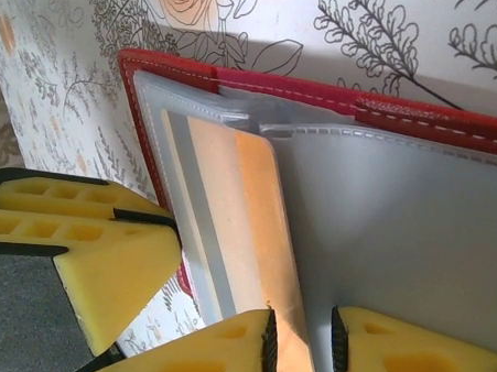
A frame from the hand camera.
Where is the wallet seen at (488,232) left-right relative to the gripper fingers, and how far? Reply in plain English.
Measured left/right from the fingertips, the wallet seen at (488,232) sits 2.7 cm to the right.
